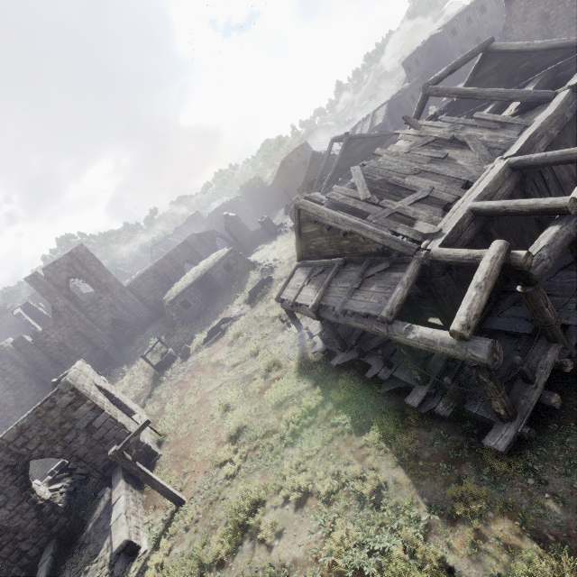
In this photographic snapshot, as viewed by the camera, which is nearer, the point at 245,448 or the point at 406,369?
the point at 406,369

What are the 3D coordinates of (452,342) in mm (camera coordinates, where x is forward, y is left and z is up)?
(6656, -3775, -1238)

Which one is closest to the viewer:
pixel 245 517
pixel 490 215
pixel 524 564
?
pixel 524 564

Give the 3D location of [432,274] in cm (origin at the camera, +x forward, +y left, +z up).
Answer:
(895, -446, 43)

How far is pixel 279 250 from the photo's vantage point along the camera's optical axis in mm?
30656

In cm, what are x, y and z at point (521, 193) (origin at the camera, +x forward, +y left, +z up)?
(976, -788, 322)

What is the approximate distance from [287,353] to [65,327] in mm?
26051

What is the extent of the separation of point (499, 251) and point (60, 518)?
18876 mm

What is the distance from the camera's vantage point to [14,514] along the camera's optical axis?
38.0 feet

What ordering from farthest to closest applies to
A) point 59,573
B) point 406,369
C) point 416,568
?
1. point 59,573
2. point 406,369
3. point 416,568

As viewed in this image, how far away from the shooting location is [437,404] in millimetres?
8484

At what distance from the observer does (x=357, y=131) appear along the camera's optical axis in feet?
142

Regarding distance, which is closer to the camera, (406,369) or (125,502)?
(406,369)

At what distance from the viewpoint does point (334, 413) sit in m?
10.9

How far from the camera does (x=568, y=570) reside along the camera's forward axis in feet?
15.6

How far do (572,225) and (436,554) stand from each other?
8022 mm

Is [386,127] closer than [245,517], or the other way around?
[245,517]

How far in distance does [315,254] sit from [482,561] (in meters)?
11.7

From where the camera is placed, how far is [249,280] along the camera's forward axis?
27.5 metres

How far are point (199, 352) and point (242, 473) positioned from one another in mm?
12381

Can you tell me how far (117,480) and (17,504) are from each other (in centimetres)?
365

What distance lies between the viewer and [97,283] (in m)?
30.7

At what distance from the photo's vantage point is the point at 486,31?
38.3 metres
